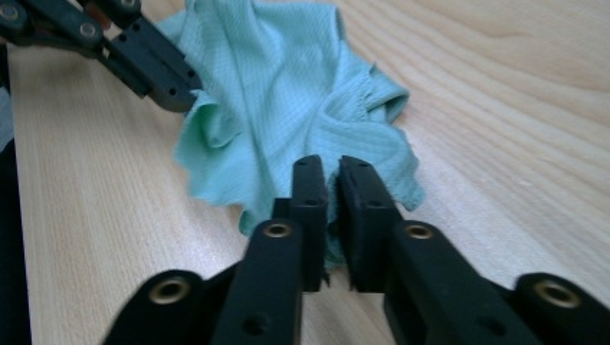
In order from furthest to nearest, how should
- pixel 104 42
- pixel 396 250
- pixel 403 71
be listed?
pixel 403 71, pixel 104 42, pixel 396 250

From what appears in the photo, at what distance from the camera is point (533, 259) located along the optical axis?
10.9cm

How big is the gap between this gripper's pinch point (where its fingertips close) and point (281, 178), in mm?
19

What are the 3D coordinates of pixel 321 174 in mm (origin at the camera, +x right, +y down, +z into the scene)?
(5, 1, 89)

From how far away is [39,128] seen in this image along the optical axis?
19.5 centimetres

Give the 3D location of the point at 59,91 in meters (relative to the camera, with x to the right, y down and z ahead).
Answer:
(-0.166, -0.055, 0.211)

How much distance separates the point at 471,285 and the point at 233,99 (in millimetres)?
138

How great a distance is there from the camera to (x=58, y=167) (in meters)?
0.175

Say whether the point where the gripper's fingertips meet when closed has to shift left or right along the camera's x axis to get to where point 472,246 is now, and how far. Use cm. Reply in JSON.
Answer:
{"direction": "right", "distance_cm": 5.3}

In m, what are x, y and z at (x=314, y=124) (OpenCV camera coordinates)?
(0.003, -0.017, 0.110)

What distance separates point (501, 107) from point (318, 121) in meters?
0.092

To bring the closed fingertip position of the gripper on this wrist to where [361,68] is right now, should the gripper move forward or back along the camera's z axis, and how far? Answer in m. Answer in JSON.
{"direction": "forward", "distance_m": 0.019}

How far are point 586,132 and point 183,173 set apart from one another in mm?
180

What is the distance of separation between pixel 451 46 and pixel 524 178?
8.2 centimetres

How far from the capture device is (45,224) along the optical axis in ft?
0.512

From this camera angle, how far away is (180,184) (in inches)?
6.03

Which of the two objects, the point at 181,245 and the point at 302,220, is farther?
the point at 181,245

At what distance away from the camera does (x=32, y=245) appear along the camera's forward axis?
0.496ft

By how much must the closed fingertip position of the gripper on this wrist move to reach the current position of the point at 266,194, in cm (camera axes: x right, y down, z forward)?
(-2.2, 0.2, 0.1)

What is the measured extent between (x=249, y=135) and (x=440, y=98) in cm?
9.3

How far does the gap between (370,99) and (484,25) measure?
0.101 metres

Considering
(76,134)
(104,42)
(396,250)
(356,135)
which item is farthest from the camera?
(76,134)

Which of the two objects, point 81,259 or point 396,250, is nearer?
point 396,250

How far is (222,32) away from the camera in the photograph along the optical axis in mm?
176

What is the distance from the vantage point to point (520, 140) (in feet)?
0.432

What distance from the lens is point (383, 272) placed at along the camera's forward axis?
75 millimetres

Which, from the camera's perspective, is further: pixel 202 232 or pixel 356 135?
pixel 202 232
